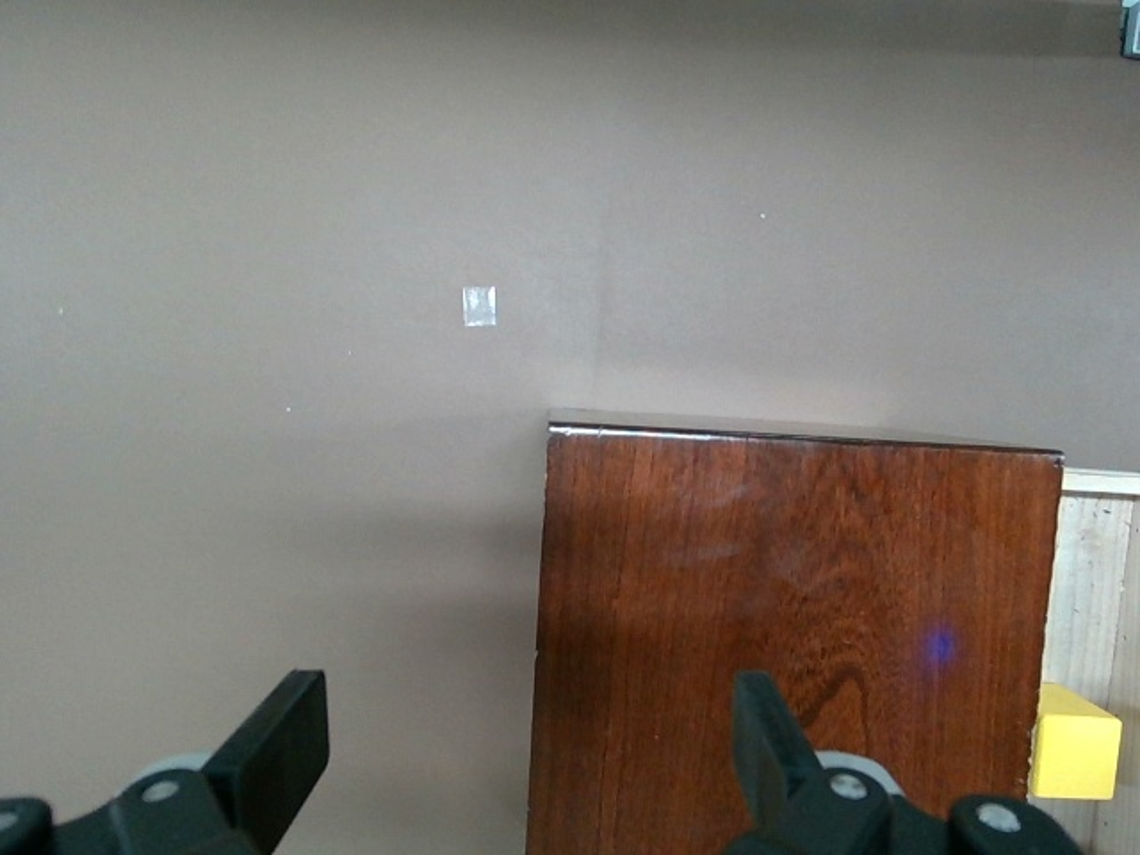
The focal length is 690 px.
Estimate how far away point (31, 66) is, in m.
0.504
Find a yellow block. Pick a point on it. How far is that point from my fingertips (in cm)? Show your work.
Where the fingertips would meet: pixel (532, 696), depth ≈ 16.4 cm
Yellow block: pixel (1078, 734), depth ≈ 39.5 cm
Ahead = object depth - fingertip depth = 39.5 - 16.4 = 23.1 cm
Right of the fingertips ≈ 30.1 cm
Down from the fingertips ≈ 11.1 cm
Straight-line distance = √(ahead² + right² + down²) = √(23.1² + 30.1² + 11.1²) = 39.5 cm
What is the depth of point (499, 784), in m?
0.557
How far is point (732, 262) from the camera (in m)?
0.536
